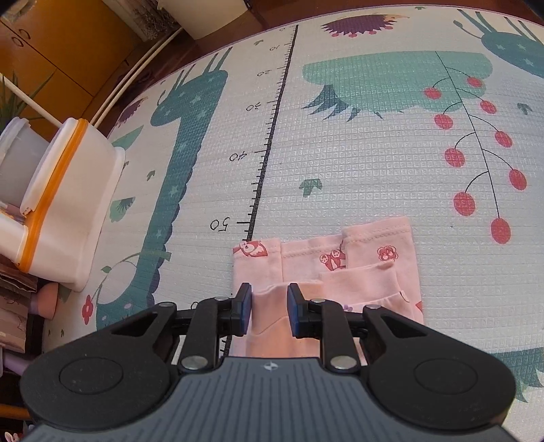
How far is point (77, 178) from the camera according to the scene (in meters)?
0.424

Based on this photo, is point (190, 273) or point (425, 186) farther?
point (190, 273)

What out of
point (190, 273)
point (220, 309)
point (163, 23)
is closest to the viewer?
point (220, 309)

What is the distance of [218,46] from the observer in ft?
2.055

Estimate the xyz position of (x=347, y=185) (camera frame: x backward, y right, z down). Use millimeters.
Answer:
(-249, 82, -45)

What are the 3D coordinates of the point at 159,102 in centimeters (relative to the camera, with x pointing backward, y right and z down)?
(-60.5, -30.7, -35.8)

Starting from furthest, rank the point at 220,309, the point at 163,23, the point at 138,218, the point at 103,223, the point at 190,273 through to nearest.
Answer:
the point at 163,23 → the point at 103,223 → the point at 138,218 → the point at 190,273 → the point at 220,309

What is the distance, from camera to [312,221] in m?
0.252

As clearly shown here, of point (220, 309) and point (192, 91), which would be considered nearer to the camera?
point (220, 309)

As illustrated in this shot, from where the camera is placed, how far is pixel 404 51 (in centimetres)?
28.4

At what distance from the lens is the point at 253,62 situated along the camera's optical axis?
0.451 metres

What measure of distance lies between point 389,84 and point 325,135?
12.6 cm

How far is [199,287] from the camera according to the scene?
28.6cm

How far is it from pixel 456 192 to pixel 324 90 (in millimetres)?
231

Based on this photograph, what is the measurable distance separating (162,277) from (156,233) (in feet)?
0.255

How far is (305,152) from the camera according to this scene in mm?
290

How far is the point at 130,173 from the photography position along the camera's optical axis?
1.637ft

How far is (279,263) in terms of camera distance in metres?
0.247

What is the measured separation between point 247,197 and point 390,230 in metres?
0.170

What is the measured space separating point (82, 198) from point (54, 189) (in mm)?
75

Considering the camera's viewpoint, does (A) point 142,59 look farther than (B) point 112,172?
Yes

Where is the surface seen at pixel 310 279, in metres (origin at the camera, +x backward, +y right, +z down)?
(-0.229, 0.040, 0.047)

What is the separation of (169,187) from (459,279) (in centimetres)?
41.1
